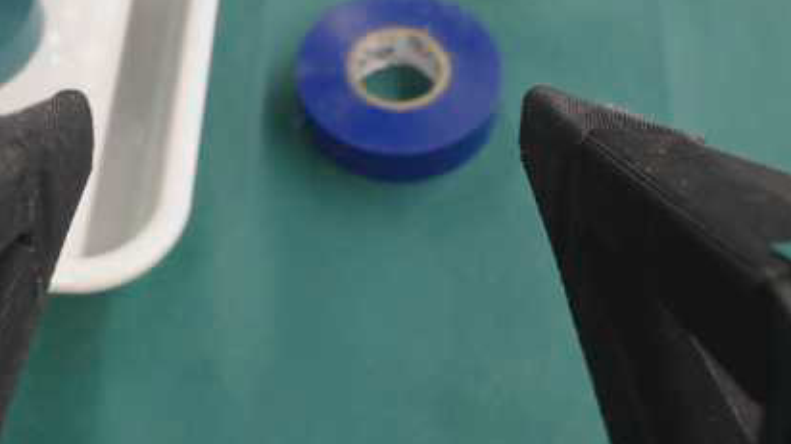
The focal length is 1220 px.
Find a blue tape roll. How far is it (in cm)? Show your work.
Location: (413, 139)
Endpoints: (296, 85), (500, 85)
Apparent size = 500 - 296 = 204 px
True size: about 7.3 cm
Distance from the camera = focal length * true size / apparent size = 1220 * 7.3 / 204 = 43.7 cm
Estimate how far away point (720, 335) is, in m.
0.105
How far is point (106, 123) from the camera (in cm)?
45.3
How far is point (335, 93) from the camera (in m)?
0.438
